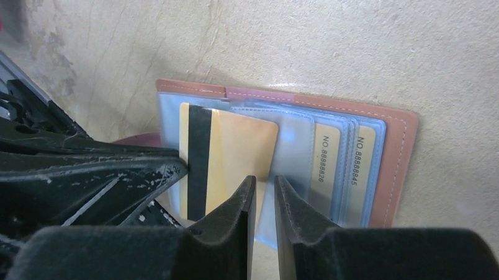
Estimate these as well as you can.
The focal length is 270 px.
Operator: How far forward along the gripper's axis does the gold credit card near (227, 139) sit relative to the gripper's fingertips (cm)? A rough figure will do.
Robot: 2 cm or so.
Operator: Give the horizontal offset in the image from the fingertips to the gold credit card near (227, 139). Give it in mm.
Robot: Probably 22 mm left.
